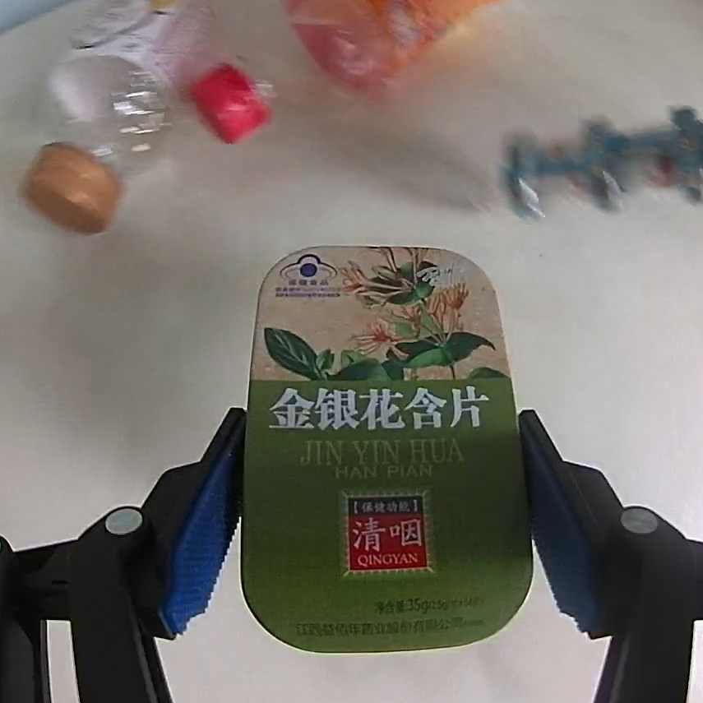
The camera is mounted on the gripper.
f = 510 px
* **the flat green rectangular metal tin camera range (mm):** 99
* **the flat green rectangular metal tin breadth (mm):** 57
